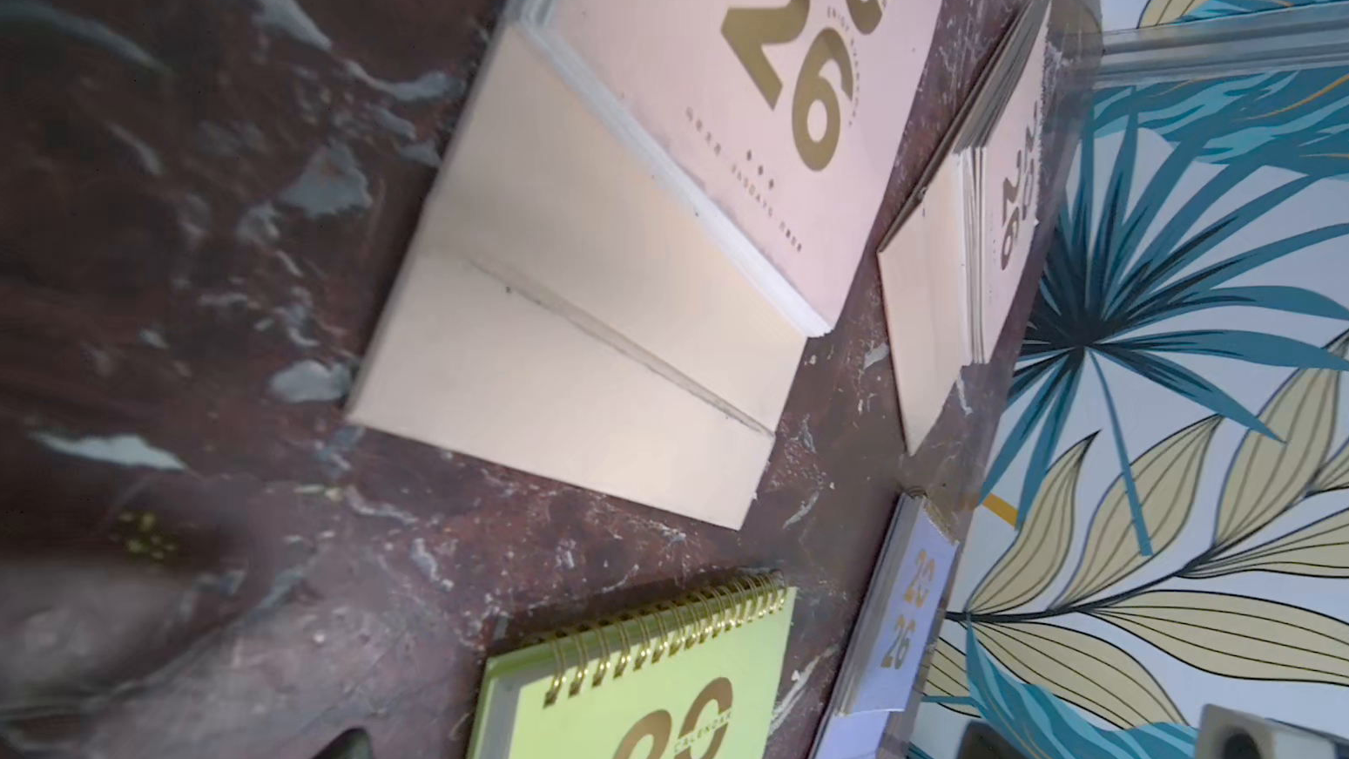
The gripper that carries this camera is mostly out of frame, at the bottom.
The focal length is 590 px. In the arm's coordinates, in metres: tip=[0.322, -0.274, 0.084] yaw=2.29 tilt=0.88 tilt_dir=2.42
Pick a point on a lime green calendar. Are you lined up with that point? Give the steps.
Lime green calendar: at (622, 721)
Spot straight below the gripper: (444, 583)
Gap right in the picture ≈ 0.039 m
Gap up in the picture ≈ -0.060 m
Picture right, in the arm's axes = (cos(yaw), sin(yaw)) = (cos(2.29), sin(2.29)) = (-0.659, 0.752)
Picture up, in the arm's axes = (-sin(yaw), cos(yaw)) = (-0.752, -0.659)
Move = gap right · picture right + gap up · picture up = 0.039 · (-0.659, 0.752) + (-0.060) · (-0.752, -0.659) = (0.019, 0.069) m
Goal = tip + move = (0.322, -0.274) + (0.019, 0.069) = (0.341, -0.205) m
Length of the move = √(0.019² + 0.069²) = 0.072 m
Lined up (within 0.02 m)? 0.072 ≥ 0.02, so no
